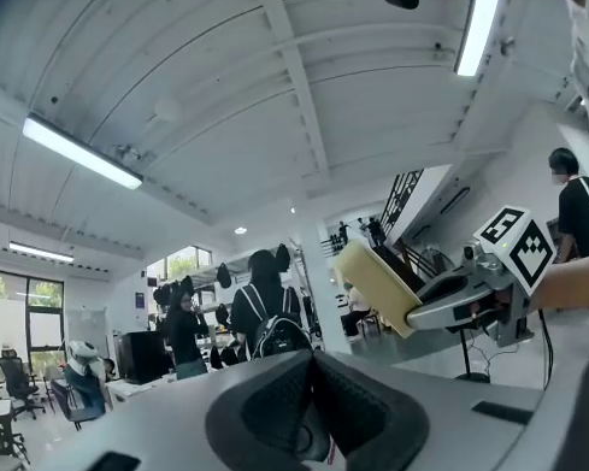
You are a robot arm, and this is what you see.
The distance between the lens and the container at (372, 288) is 0.24 m.
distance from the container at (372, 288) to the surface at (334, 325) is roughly 1.97 m
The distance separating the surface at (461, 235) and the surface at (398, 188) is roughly 2.31 m.
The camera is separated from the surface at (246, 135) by 1.75 m.
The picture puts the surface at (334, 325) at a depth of 1.91 m.
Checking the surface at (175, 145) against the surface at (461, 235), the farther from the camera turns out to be the surface at (461, 235).
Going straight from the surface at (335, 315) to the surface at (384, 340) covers 1.48 m.
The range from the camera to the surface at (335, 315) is 1.95 m.
